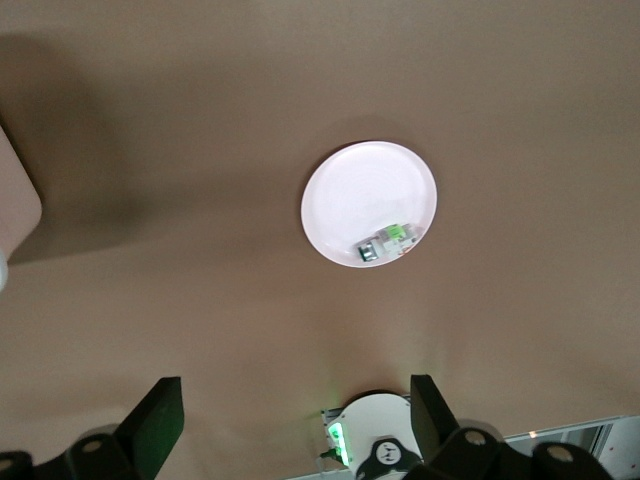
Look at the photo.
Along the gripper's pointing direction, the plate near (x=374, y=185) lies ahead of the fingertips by 368 mm.
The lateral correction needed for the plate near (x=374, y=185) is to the right.
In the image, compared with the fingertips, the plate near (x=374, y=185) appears higher.
